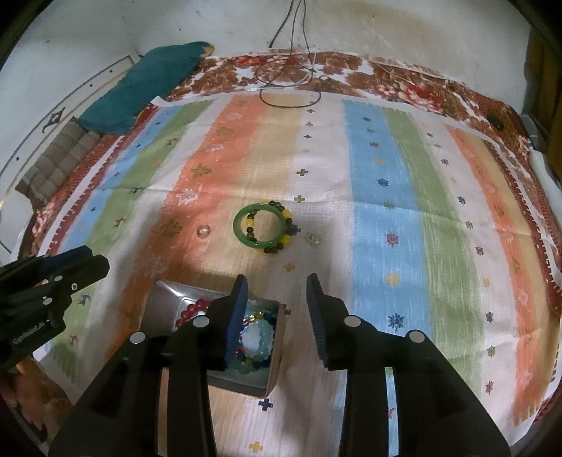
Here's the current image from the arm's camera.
When point (442, 309) and point (170, 165) are compared by camera distance, the farther is point (170, 165).
Between point (275, 391) and point (452, 274), the one that lies farther from the camera is point (452, 274).
As the crow flies, point (170, 165) to point (452, 274) is 21.7 inches.
The estimated depth of point (160, 160) from the camera is 16.4 inches.
The real-world distance between point (300, 362) and point (275, 391) is approximately 1.7 inches.
The range from the camera to point (325, 147) is 15.6 inches.
The 3D distance between point (325, 147) and point (442, 309) comes to 13.8 inches.
